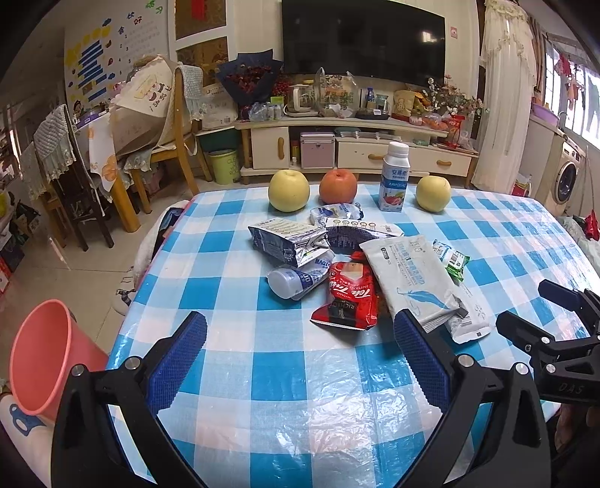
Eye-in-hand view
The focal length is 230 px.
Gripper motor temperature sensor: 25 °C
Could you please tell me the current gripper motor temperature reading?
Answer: It is 25 °C.
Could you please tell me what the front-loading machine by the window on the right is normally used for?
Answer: It is normally used for washing clothes.
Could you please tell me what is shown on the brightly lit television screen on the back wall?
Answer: The television screen is actually dark, so no programme is showing on it.
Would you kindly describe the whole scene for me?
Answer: This is a lived-in home interior, with a table in the foreground holding fruit, bottles and assorted packets. Behind it are a low cabinet crowded with household items and a large wall-mounted screen, with chairs to the left and a curtain and window to the right. Black gripper parts reach in from the lower edges of the view.
Is the blue checked table at [300, 393] farther from the camera than the orange apple at [337, 185]? (yes/no)
Answer: No.
